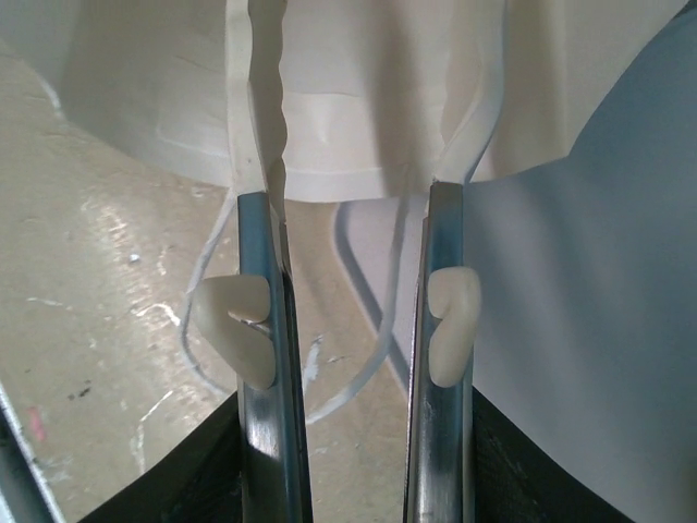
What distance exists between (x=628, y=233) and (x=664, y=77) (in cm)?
8.8

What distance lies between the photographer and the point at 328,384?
0.227 metres

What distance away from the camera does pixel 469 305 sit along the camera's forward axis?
72mm

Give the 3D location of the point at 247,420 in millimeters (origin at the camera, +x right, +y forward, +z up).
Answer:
(-18, 75, -28)

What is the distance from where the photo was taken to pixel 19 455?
0.223 meters

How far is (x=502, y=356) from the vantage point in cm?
22.9

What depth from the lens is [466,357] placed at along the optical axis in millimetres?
71

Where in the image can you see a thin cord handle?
(358,380)

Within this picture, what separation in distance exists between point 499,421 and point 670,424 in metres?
0.230

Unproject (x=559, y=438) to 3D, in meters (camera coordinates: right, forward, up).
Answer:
(0.114, 0.230, -0.097)

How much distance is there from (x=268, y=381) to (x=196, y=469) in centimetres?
1.8

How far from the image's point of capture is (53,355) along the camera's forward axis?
8.75 inches

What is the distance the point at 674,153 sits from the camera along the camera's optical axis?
233 mm

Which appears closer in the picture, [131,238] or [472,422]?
[472,422]

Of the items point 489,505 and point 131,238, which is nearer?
point 489,505

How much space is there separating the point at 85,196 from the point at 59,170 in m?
0.019

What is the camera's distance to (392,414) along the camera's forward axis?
0.748 feet
